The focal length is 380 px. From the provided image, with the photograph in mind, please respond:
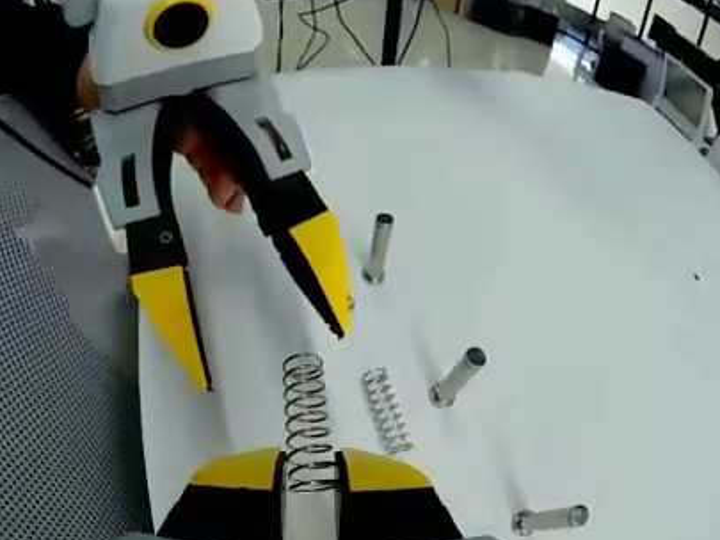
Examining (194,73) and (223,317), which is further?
(223,317)

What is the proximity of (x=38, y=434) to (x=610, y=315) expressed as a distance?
16.90 inches

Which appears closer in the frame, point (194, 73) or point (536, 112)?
point (194, 73)

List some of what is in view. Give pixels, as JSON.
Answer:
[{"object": "spring", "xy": [304, 398]}]

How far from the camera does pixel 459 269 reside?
11.50 inches

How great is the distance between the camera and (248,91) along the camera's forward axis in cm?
15.6

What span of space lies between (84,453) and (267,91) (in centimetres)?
22.8

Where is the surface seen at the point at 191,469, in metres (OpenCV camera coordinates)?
(-0.092, 0.114, 0.176)

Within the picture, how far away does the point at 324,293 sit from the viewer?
14.6cm

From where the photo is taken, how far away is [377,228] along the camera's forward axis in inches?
9.14

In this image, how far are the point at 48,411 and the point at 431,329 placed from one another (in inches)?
9.84

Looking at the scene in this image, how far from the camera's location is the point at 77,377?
0.18 m

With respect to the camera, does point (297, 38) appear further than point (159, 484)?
Yes

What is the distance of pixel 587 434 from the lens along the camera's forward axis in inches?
8.40

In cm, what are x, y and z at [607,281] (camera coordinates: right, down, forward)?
(24.2, 0.7, 30.8)

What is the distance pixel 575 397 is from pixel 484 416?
3.14 inches

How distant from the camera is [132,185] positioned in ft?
0.43

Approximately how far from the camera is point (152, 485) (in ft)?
0.54
